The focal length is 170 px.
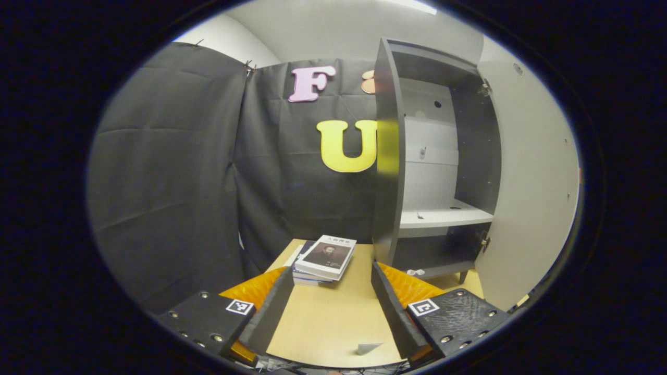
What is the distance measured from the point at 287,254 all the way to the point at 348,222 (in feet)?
0.564

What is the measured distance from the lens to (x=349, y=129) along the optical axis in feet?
1.293

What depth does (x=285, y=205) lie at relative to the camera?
0.418 metres

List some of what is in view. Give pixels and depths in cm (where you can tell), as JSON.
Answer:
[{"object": "cabinet", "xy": [433, 166], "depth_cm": 28.0}, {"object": "table", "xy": [333, 323]}, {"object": "books", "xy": [325, 258], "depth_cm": 26.1}]

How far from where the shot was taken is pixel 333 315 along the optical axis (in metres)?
0.179

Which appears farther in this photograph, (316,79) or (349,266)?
(316,79)

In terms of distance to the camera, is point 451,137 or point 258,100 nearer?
point 451,137

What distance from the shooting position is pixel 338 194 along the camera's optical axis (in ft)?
1.311

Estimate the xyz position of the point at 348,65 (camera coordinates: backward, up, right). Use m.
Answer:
(-0.418, 0.488, 0.058)

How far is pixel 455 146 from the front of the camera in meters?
0.265

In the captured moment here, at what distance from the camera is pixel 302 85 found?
428 mm

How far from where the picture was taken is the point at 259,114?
1.401ft

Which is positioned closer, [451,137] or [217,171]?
[451,137]

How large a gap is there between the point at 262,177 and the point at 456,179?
0.463 m

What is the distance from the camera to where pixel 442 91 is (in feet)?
0.809

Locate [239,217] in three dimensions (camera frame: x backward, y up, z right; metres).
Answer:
(-0.428, -0.093, -0.269)

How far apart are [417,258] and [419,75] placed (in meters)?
0.408

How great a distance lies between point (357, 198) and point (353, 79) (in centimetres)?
42.1
